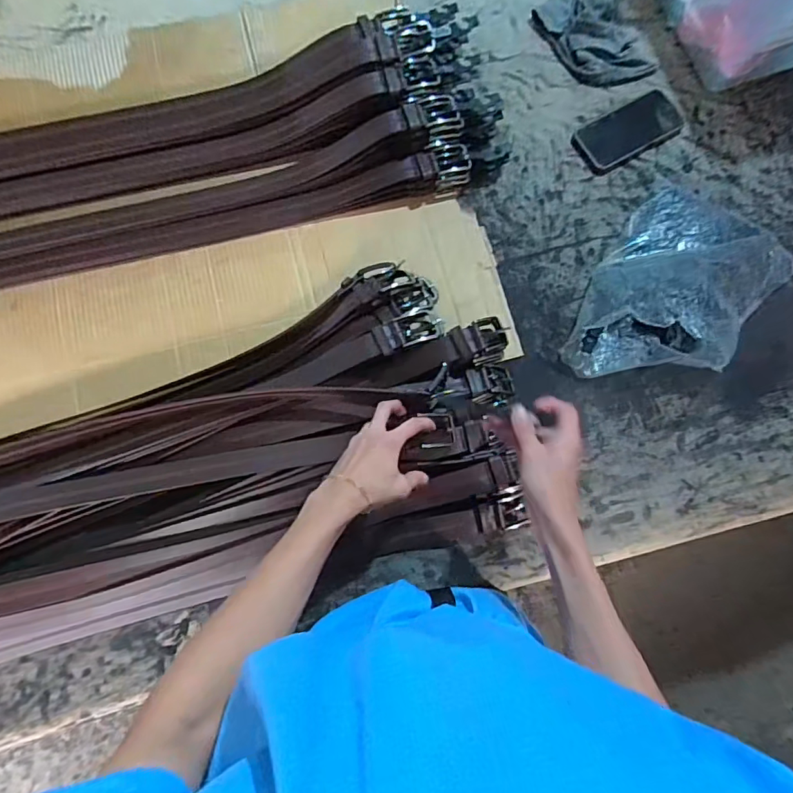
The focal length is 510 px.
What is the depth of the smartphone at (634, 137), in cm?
78.7
